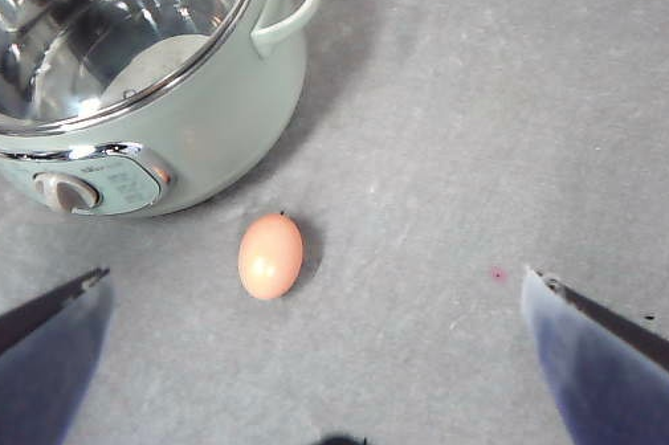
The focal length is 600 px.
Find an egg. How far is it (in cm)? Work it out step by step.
Location: (270, 257)
Opposite edges: (270, 213), (270, 298)
Apparent size = 298 − 213 = 85 px
True size ≈ 5.6 cm
Depth = focal length × true size ÷ apparent size = 600 × 5.6 ÷ 85 = 39.5 cm
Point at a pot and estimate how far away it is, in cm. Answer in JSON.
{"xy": [231, 111], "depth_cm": 38.0}
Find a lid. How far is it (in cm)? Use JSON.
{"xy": [151, 0], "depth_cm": 48.1}
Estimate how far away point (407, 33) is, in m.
0.493
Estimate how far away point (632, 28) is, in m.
0.453
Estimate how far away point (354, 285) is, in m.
0.402
